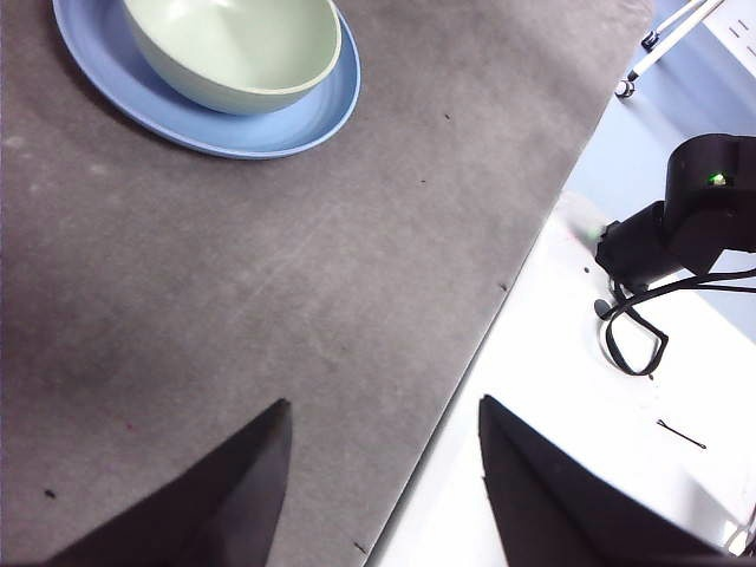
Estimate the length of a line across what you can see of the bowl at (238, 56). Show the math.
Actual size ≈ 12.0 cm
Edges: (145, 57), (338, 57)
Size in the image = 338 - 145 = 193 px
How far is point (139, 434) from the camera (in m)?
0.276
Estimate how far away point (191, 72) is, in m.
0.314
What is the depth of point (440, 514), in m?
0.333
